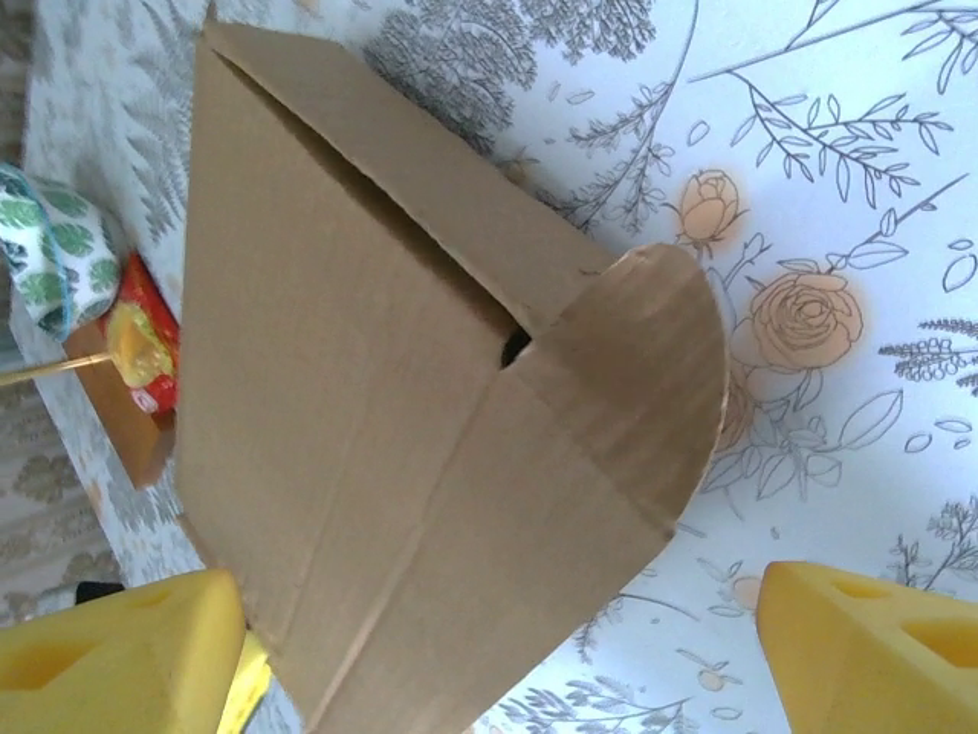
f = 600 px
[request] How far is it, along the gripper's heading, from the fingertips to the box at (350, 383)? Report lengths in mm.
[reply] Around 92 millimetres to go.
[request] Is the target, the box at (350, 383), left or right of where the fingers are?
[reply] My answer: left.
